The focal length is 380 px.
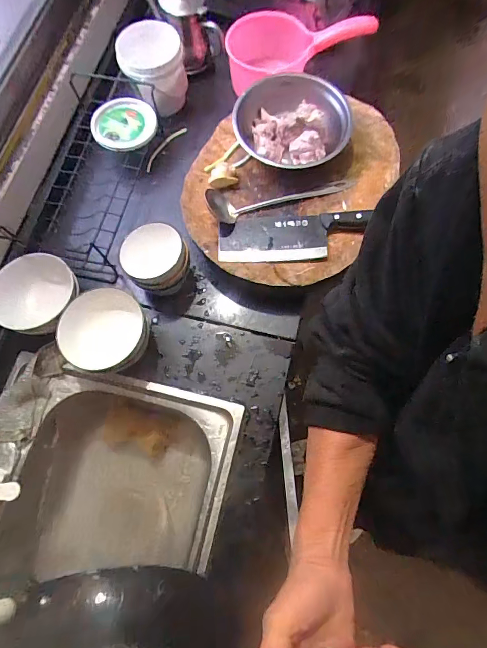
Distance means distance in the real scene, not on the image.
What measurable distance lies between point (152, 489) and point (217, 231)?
543mm

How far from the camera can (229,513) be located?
0.596 metres

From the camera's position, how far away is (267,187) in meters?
0.677

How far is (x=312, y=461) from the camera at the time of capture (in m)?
0.370

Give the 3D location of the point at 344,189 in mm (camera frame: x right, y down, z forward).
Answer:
(175, -232, 663)

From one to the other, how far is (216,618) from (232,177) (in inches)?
27.31

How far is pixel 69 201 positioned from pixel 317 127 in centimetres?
45.8

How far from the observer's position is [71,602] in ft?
1.756

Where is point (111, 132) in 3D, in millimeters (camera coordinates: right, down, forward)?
(-251, -365, 735)

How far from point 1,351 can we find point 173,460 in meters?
0.395

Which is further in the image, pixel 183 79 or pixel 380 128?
pixel 183 79

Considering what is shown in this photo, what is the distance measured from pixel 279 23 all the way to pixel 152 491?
0.942 metres

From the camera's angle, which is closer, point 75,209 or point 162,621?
point 162,621

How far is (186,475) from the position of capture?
0.822 meters

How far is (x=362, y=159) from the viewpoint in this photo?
26.25 inches

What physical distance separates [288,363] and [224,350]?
0.115 m

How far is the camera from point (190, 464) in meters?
0.825

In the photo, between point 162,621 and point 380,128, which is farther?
point 380,128

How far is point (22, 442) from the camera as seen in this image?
63.1 centimetres

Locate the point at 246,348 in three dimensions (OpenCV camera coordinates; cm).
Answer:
(0.5, 4.4, 67.5)

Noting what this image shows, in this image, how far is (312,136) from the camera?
2.126 ft

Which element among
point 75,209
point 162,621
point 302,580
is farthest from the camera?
point 75,209

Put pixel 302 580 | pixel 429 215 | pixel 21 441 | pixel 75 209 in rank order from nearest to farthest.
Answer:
pixel 429 215 → pixel 302 580 → pixel 21 441 → pixel 75 209
